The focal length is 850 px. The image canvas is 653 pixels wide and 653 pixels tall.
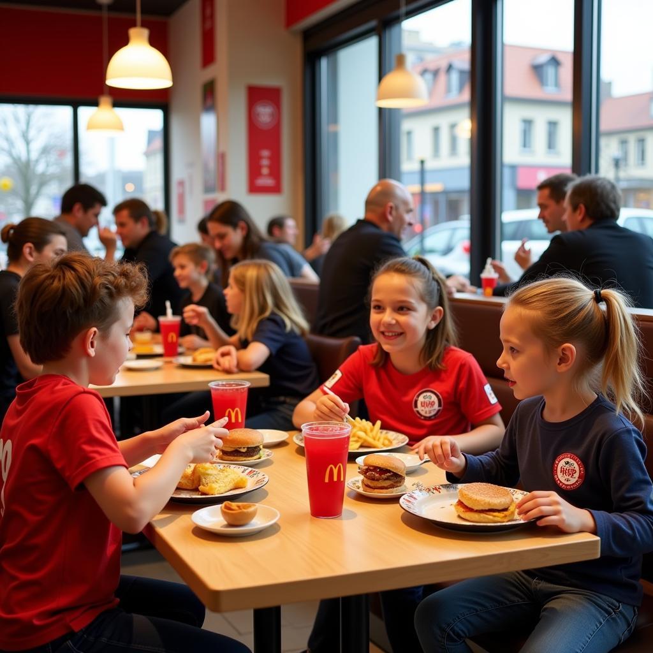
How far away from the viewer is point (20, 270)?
381cm

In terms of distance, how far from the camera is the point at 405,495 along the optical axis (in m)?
1.79

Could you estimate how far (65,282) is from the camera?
1.72 metres

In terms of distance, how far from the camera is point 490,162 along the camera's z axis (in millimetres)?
5504

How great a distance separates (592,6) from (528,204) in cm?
128

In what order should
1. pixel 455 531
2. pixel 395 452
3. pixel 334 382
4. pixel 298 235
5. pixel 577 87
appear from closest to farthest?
pixel 455 531, pixel 395 452, pixel 334 382, pixel 577 87, pixel 298 235

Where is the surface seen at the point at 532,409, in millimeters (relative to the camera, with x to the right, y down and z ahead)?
(505, 203, 2082)

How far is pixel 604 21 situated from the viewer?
15.0 ft

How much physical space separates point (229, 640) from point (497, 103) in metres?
4.42

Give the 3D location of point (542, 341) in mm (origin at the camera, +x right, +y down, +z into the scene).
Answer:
(494, 34, 1940)

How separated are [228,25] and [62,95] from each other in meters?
2.68

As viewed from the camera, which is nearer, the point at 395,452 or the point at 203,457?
the point at 203,457

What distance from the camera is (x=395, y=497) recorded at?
1.85 m

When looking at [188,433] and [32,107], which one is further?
[32,107]

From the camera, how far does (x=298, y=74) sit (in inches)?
312

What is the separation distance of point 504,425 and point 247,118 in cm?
558

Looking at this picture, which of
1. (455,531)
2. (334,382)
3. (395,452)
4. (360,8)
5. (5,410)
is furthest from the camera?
(360,8)

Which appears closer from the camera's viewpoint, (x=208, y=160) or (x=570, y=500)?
(x=570, y=500)

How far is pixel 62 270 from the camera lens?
1743mm

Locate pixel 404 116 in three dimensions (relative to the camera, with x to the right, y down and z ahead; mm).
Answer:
(611, -1643, 6629)

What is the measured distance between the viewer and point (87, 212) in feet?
21.4

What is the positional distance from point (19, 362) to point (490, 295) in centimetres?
224

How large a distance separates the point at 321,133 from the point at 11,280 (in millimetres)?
4707
